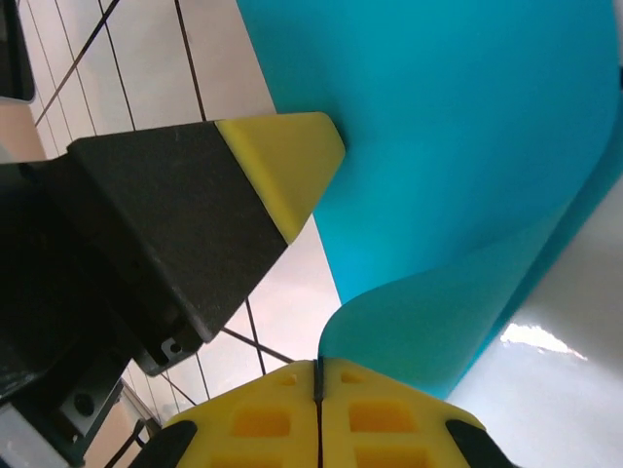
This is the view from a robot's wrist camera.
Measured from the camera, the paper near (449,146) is 0.097 meters away.
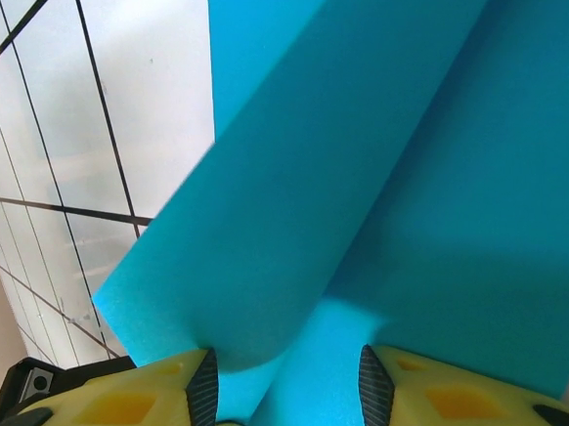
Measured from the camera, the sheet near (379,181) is 0.078 meters away.
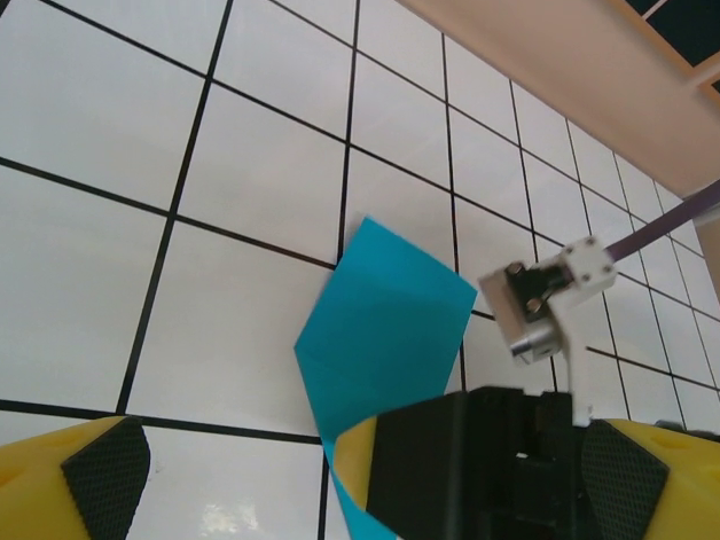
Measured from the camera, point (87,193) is 0.213 meters away.
